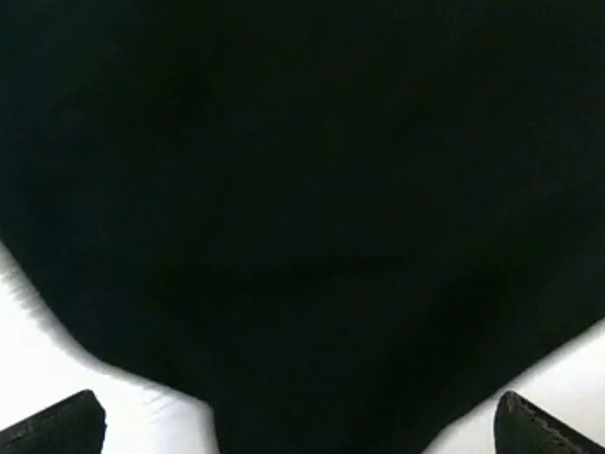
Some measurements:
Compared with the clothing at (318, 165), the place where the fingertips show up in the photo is lower.
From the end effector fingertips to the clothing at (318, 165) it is 138 mm.
